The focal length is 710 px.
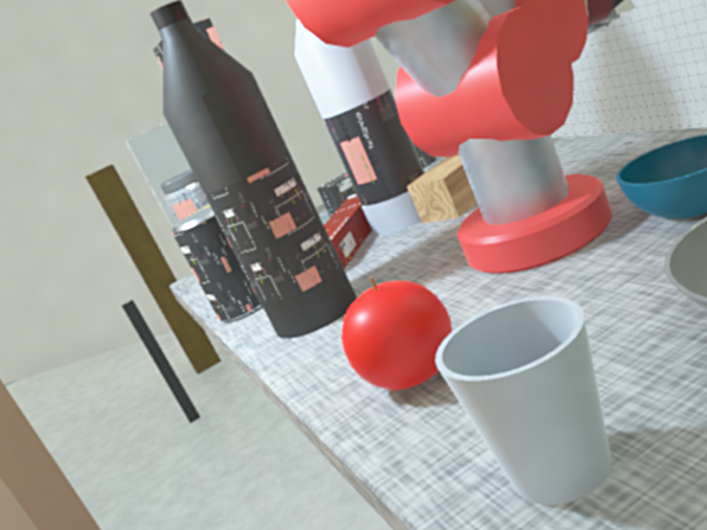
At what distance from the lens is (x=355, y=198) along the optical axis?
3.092 ft

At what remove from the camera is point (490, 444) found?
0.33 metres

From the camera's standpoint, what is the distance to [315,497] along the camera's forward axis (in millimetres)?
2041

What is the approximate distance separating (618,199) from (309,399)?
1.107 feet

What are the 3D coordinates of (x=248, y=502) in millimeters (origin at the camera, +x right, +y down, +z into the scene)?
(-322, 729, 2166)

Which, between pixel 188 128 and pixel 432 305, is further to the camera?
pixel 188 128

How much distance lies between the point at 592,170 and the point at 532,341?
1.493 feet

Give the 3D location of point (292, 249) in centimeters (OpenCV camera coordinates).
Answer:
(-5.4, -1.4, 63.9)

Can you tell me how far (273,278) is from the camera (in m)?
0.65

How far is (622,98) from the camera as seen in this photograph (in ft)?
3.70

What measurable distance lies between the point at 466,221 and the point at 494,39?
18.0 cm

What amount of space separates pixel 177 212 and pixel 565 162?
0.52 meters

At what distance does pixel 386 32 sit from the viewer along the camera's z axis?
1.745 feet

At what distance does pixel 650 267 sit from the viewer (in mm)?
497

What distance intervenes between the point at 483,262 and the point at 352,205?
335mm

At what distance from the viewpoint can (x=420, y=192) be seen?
32.14 inches

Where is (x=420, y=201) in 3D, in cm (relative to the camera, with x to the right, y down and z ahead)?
(7.9, -7.4, 82.3)

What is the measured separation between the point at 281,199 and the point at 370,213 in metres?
0.25

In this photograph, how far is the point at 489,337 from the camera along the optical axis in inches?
14.01
